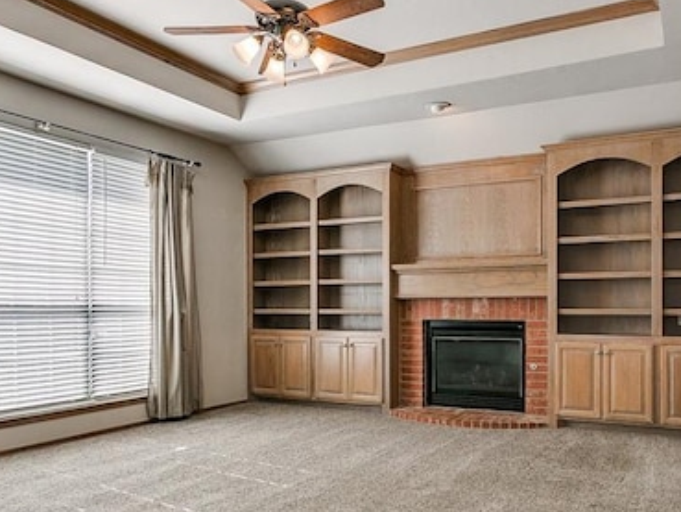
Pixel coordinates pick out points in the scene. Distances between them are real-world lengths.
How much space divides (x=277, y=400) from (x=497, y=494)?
12.7ft

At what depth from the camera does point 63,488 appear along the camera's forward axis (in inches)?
152

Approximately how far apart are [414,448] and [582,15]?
329 centimetres

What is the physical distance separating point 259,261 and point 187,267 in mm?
1250

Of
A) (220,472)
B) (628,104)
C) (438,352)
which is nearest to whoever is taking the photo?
(220,472)

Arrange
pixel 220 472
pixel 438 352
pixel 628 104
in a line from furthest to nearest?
pixel 438 352 → pixel 628 104 → pixel 220 472

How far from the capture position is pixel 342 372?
6.41 metres

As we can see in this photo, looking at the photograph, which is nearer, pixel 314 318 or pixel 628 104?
pixel 628 104

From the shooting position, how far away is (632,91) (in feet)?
15.5

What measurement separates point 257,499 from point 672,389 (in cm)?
333

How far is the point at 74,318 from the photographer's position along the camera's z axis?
17.6ft

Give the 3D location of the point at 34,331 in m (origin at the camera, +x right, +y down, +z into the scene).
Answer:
(-2.34, 0.60, 5.08)

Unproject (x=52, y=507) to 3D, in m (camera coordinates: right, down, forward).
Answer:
(-1.56, 1.38, 3.51)

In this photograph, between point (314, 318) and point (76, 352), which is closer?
point (76, 352)

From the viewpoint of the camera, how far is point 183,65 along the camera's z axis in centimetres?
528

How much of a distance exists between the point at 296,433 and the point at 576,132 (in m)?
3.57

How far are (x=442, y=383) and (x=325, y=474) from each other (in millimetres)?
2434

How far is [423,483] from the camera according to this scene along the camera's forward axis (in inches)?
144

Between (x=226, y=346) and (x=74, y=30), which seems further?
(x=226, y=346)

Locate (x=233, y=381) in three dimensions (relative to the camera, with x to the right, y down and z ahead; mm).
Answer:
(-1141, 1383, 6846)

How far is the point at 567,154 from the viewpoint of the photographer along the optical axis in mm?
5266

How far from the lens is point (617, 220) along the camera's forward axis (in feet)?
17.4

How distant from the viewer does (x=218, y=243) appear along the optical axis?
6816 millimetres
